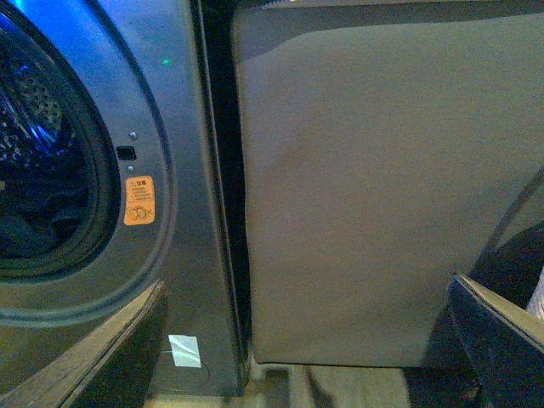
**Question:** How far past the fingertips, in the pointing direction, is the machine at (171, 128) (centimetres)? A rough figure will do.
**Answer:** 22 centimetres

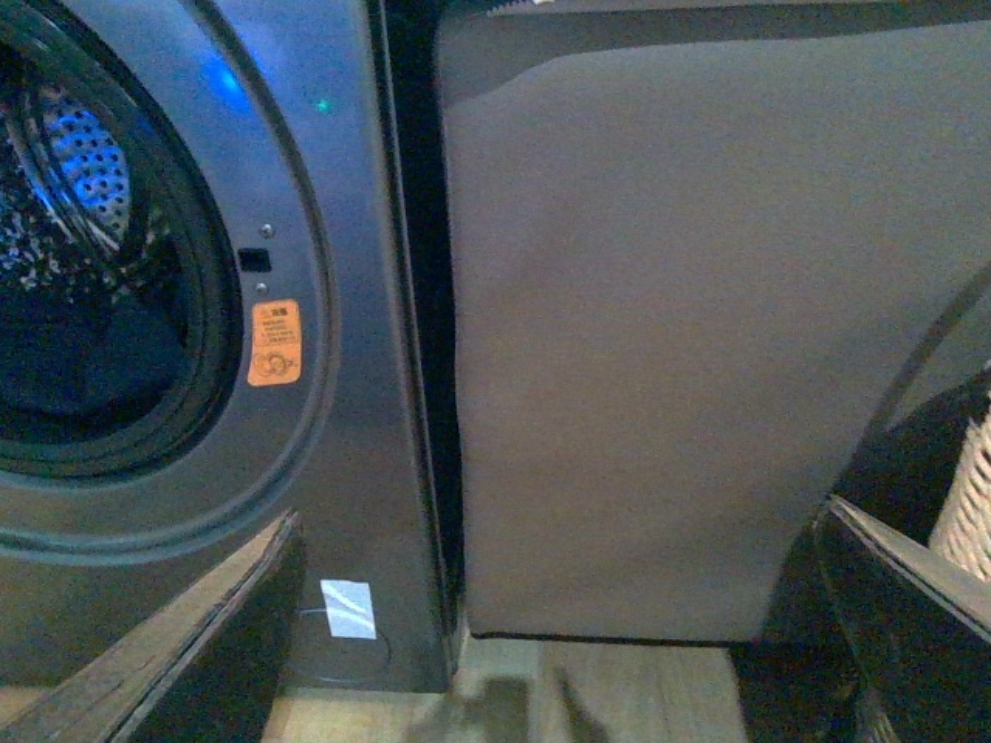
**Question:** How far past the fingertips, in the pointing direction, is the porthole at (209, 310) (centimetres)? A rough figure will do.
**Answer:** 26 centimetres

